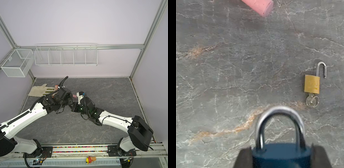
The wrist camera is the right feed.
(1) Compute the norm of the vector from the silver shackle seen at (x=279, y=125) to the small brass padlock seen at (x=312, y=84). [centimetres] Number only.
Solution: 7.4
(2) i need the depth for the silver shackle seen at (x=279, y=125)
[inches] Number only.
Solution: 12.9
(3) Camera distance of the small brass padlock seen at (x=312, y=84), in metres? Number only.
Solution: 0.333
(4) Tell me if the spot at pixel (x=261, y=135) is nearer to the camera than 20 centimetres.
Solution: Yes
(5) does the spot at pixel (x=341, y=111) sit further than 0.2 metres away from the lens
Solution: Yes
